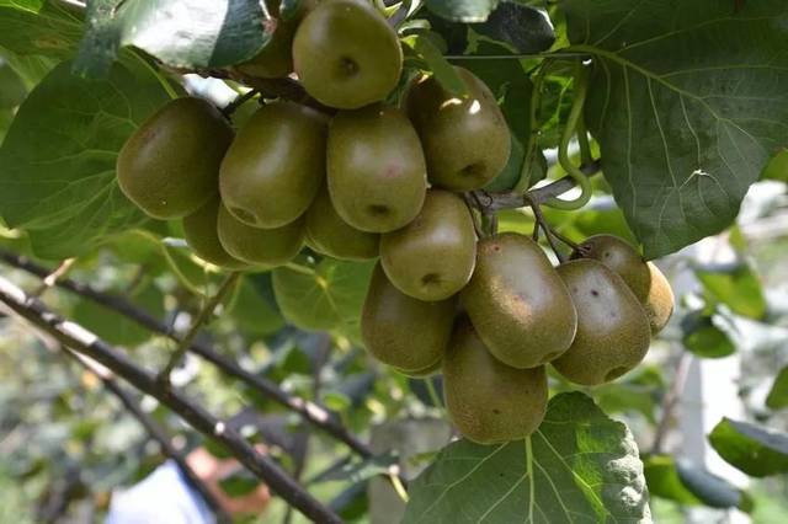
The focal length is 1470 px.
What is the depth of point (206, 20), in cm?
59.5
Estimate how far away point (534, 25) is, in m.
0.673
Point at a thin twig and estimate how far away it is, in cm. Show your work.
Position in the image: (539, 191)
Opposite edges: (489, 208), (601, 167)
Span in pixels = sqrt((601 - 489)**2 + (208 - 167)**2) = 119 px
True span ~ 5.8 cm
Depth = focal length * true span / span in pixels = 1470 * 5.8 / 119 = 71.6 cm
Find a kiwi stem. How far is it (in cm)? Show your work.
Position in the image: (565, 146)
Opposite edges: (569, 209), (580, 62)
Span in pixels = sqrt((580 - 569)**2 + (209 - 62)**2) = 147 px
True span ~ 7.4 cm
Depth = focal length * true span / span in pixels = 1470 * 7.4 / 147 = 74.0 cm
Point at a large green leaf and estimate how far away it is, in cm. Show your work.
Position in the image: (323, 294)
Opposite edges: (276, 299), (366, 288)
Span in pixels = sqrt((366 - 276)**2 + (299 - 288)**2) = 91 px
True span ~ 5.8 cm
Depth = focal length * true span / span in pixels = 1470 * 5.8 / 91 = 93.7 cm
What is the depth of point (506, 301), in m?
0.629
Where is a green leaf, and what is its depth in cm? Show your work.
Position in the image: (690, 484)
Opposite edges: (644, 469), (744, 502)
Span in pixels = sqrt((744 - 644)**2 + (502 - 469)**2) = 105 px
True span ~ 7.4 cm
Depth = focal length * true span / span in pixels = 1470 * 7.4 / 105 = 103.6 cm
